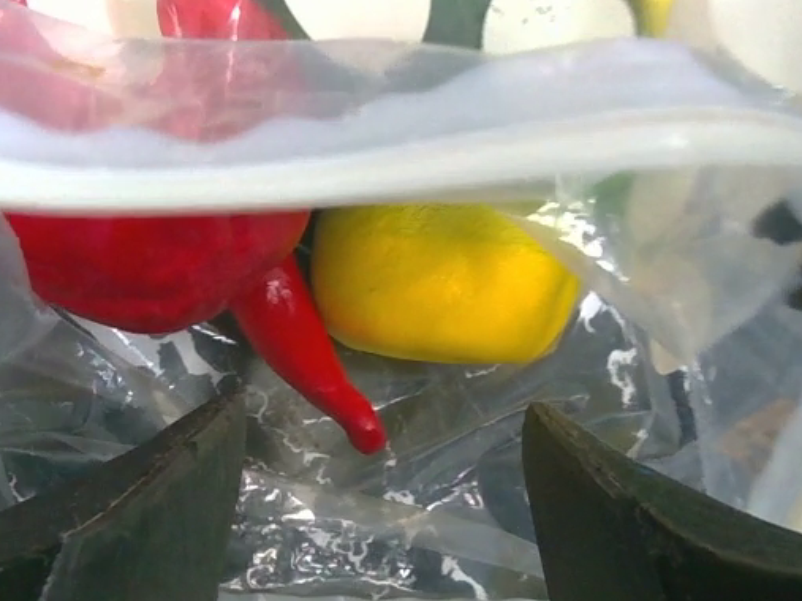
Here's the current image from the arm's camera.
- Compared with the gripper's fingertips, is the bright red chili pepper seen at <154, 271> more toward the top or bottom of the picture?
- top
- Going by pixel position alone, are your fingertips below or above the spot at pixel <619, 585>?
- above
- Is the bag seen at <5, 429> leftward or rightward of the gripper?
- left
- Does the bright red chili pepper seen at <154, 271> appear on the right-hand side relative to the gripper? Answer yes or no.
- no
